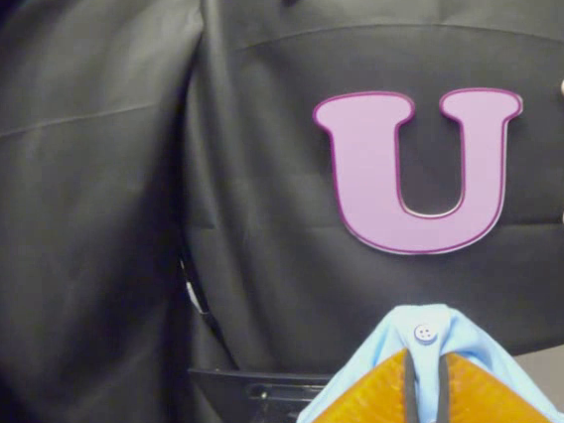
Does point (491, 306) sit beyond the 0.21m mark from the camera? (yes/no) yes
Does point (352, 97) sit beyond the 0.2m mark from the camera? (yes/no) yes
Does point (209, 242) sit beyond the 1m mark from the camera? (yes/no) no
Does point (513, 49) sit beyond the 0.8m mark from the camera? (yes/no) no
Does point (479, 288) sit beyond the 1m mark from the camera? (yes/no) no
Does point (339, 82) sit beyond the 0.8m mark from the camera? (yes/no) no
